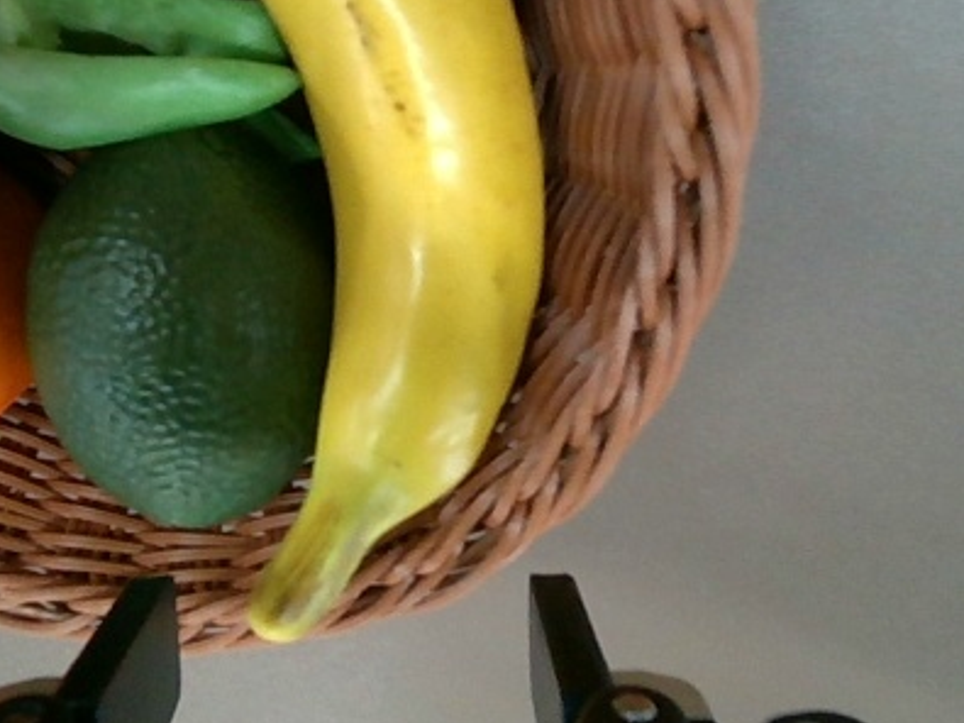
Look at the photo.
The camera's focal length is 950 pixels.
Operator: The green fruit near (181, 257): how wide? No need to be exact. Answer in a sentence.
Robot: The width across the green fruit near (181, 257) works out to 2in.
